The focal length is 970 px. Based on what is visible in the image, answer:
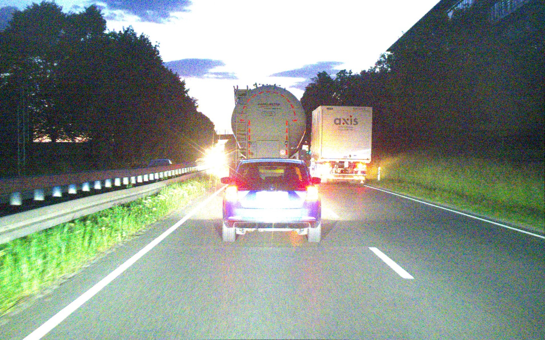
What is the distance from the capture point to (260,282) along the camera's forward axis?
37.2 ft

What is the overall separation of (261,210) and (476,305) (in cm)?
593

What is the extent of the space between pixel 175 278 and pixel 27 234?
1.92 metres

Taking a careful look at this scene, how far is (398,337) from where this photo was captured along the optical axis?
8053 millimetres

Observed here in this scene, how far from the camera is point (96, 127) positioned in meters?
79.1

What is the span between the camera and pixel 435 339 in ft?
26.5

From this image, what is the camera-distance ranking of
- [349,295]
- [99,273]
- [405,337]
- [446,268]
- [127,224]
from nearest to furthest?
[405,337], [349,295], [99,273], [446,268], [127,224]

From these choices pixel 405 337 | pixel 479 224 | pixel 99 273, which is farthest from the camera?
pixel 479 224

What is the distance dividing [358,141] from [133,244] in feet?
104

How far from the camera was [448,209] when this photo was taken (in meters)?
27.5

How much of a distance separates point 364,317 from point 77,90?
2773 inches

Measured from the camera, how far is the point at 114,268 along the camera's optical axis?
12.8 metres

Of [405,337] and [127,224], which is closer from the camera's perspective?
[405,337]

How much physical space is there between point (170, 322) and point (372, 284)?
11.5ft

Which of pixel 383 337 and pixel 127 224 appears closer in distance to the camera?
pixel 383 337

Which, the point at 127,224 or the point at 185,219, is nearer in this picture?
the point at 127,224

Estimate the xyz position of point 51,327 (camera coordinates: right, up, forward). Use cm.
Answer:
(-189, -138, 839)

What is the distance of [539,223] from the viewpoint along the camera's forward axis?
21564 mm

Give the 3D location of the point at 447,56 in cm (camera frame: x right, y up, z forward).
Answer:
(1447, 899, 7973)

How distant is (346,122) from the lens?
46905mm

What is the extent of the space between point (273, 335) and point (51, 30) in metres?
69.9

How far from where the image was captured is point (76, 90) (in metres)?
77.5

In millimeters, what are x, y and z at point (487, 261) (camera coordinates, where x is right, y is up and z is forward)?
(3127, -1364, 14012)
